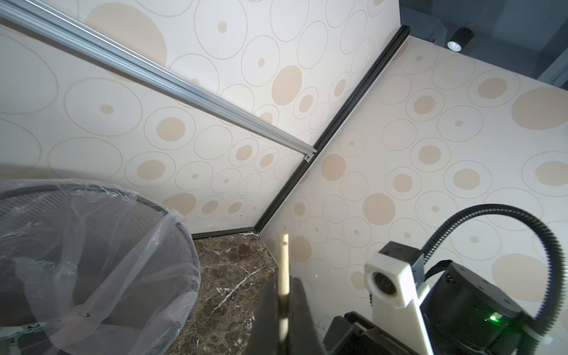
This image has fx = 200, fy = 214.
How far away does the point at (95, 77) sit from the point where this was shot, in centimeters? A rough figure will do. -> 32 centimeters
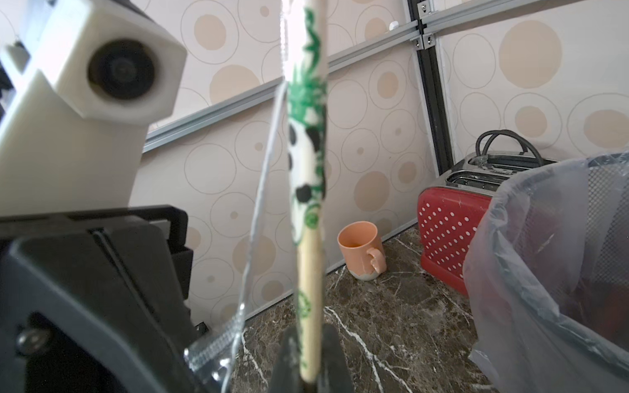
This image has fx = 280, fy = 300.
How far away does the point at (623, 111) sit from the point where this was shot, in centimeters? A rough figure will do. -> 39 centimeters
